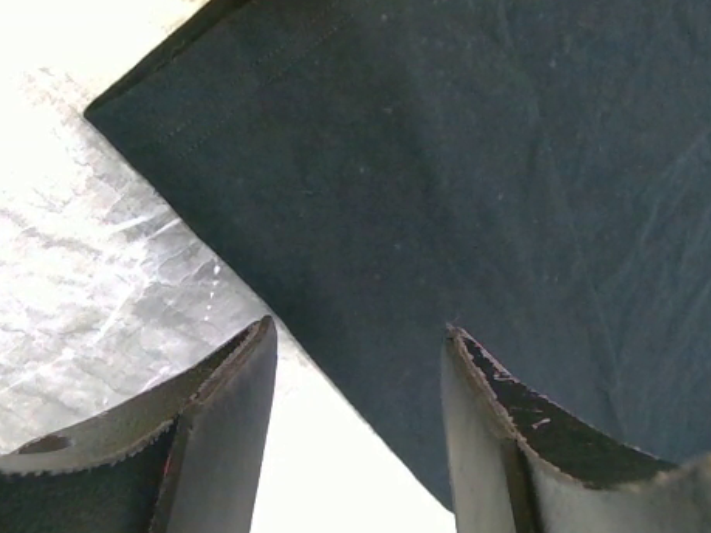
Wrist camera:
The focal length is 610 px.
Which lies at the greater depth: point (x=222, y=113) or point (x=203, y=429)? Point (x=222, y=113).
Give me the range from the camera to point (x=160, y=501). 76 mm.
depth check: point (x=163, y=234) beyond point (x=541, y=95)? Answer yes or no. No.
Give me the range from the camera to point (x=442, y=484). 297 mm.
How far is point (x=203, y=429) from point (x=163, y=234)? 116 mm.
